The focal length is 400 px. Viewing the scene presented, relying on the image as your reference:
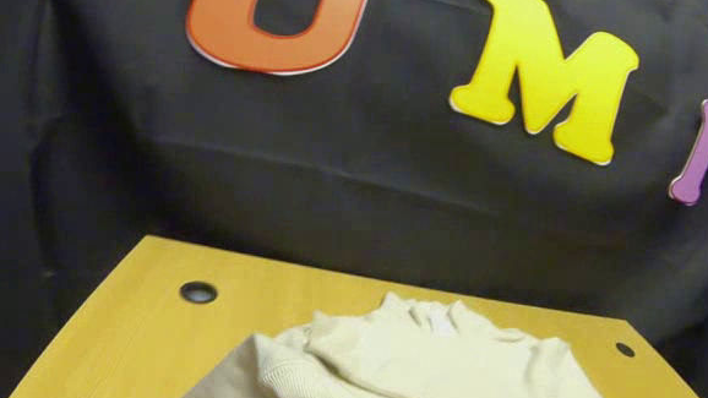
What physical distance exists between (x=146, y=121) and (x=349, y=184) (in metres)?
0.349

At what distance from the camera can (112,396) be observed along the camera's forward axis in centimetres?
26.8

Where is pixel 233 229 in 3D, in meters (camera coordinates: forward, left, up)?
(0.632, 0.202, -0.054)

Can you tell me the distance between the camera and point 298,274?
0.609 meters

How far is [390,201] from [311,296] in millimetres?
212

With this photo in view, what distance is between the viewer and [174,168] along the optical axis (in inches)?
23.10

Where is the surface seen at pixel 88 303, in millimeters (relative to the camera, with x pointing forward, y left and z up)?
(390, 332, -131)

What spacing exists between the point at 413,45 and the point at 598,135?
371 mm

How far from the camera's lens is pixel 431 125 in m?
0.596

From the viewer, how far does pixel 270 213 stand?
2.058ft

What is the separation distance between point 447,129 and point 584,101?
0.875 feet

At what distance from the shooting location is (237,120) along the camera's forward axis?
0.579 m

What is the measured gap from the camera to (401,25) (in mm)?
557

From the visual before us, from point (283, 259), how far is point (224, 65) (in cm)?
37.7

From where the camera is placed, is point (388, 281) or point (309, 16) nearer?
point (309, 16)

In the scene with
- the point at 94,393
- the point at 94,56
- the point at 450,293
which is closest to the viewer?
the point at 94,393

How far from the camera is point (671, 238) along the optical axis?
69.6 centimetres

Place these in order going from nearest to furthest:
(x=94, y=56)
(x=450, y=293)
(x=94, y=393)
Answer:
1. (x=94, y=393)
2. (x=94, y=56)
3. (x=450, y=293)

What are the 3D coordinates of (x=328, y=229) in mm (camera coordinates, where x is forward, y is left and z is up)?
(639, 41, -56)

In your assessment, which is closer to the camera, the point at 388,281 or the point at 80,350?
the point at 80,350

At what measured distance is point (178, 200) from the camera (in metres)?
0.608

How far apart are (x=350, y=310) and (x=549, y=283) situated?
0.430 meters

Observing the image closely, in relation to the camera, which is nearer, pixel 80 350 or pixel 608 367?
pixel 80 350
